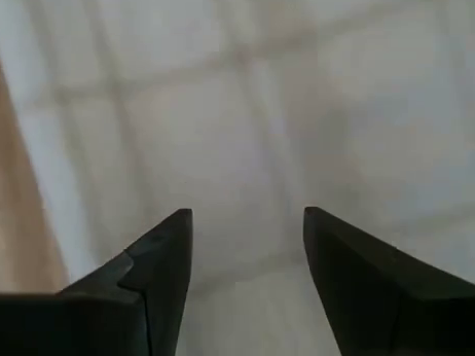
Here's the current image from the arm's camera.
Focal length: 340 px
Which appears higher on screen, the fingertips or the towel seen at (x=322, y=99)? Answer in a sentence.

In the picture, the towel seen at (x=322, y=99) appears higher than the fingertips.

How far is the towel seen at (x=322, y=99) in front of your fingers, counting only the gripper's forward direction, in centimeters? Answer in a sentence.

The forward distance from the fingertips along the gripper's pointing direction to the towel seen at (x=322, y=99) is 3 centimetres.

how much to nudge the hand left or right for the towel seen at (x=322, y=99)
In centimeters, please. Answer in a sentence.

The left/right displacement of the towel seen at (x=322, y=99) relative to the tool tip is 3 centimetres right.

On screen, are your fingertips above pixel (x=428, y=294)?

Yes.

